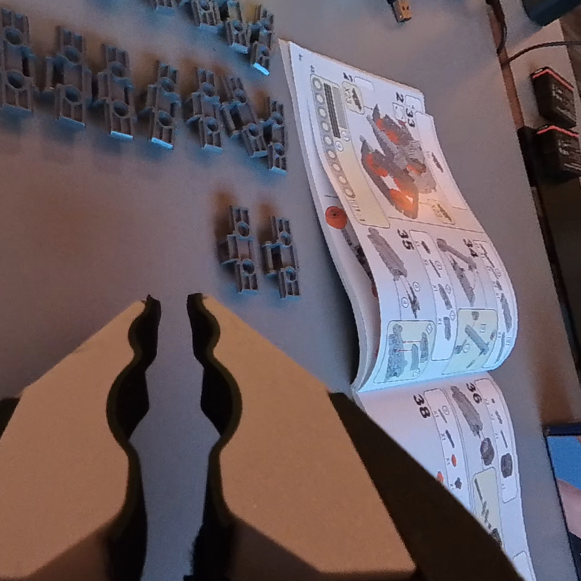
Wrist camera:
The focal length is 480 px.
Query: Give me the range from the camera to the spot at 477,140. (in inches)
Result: The spot at 477,140 sits about 16.0 inches away.
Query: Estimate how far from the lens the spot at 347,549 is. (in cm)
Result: Roughly 6.7 centimetres from the viewpoint.
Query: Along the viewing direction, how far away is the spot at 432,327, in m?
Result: I'd say 0.255 metres.
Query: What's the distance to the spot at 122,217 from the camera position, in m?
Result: About 0.172 metres from the camera.
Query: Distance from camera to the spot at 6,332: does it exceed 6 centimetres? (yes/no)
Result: yes
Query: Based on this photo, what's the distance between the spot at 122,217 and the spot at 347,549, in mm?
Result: Roughly 142 millimetres in a straight line.
